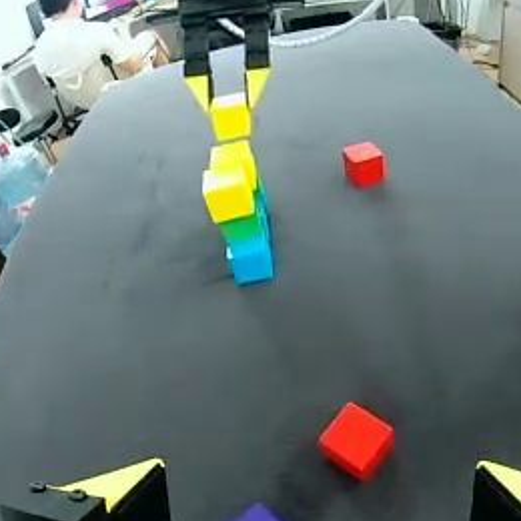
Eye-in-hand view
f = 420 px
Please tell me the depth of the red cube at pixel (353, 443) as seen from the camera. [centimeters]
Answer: Roughly 22.4 cm.
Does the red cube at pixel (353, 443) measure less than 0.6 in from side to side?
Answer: no
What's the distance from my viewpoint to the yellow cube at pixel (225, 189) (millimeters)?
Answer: Looks like 281 mm.
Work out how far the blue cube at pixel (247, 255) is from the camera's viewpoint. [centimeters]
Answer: Approximately 31.9 cm.
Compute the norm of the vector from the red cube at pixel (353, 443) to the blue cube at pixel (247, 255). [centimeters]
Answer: Roughly 16.7 cm.
